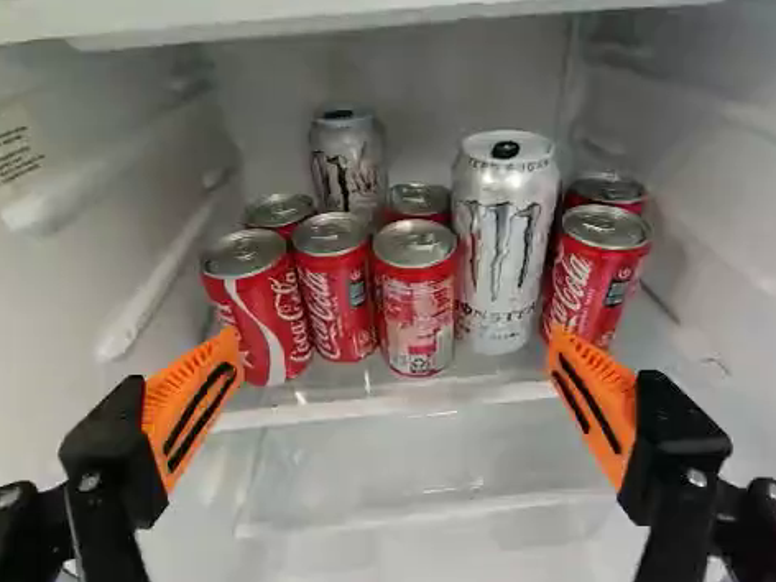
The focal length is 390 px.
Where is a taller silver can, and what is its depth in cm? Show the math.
Position in the image: (505, 245)
Endpoints: (459, 242), (546, 242)
Size in pixels = 546 − 459 = 87 px
Actual size ≈ 5.4 cm
Depth = focal length × actual size / size in pixels = 390 × 5.4 / 87 = 24.2 cm
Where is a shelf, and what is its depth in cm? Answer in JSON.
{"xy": [378, 406], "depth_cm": 25.6}
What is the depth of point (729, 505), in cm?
10.2
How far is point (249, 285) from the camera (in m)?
0.235
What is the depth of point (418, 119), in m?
0.460
